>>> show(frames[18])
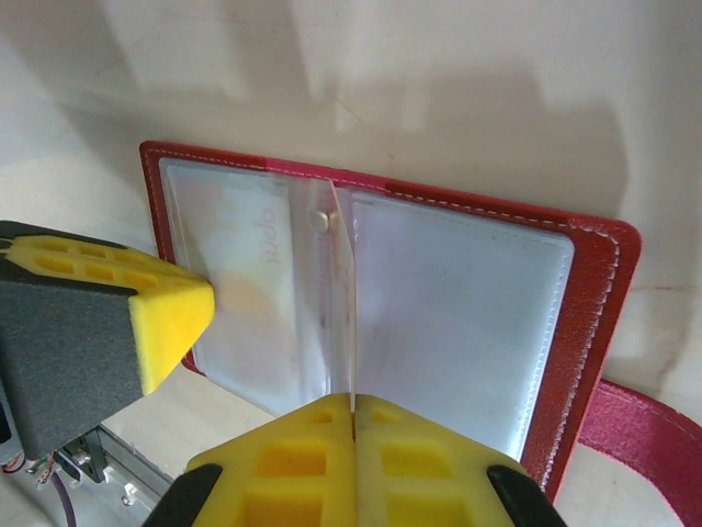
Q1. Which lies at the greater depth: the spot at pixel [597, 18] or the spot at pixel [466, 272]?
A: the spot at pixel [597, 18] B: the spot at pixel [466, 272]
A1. B

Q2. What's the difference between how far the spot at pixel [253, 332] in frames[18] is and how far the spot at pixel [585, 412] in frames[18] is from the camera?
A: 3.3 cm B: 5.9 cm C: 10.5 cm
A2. B

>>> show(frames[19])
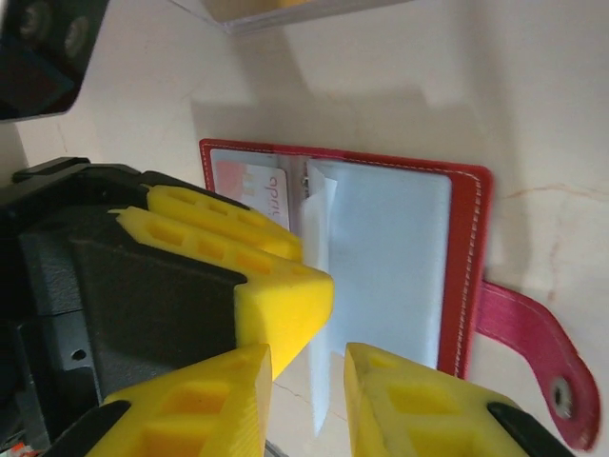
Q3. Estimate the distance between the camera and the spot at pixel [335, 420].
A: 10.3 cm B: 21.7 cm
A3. B

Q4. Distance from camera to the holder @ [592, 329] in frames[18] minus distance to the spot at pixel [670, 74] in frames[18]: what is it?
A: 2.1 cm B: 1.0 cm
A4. A

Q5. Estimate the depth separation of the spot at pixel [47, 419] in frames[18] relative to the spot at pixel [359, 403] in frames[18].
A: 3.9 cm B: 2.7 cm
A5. A

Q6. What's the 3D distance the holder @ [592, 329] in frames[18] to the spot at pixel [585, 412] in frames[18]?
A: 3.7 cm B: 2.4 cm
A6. B

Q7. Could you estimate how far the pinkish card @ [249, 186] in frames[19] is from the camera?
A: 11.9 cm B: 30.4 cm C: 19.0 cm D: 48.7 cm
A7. C

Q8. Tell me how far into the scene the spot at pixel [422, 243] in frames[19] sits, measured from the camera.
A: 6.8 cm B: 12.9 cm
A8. B

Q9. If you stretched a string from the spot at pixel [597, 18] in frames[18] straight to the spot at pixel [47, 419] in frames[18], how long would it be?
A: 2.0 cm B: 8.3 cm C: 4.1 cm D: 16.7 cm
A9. D

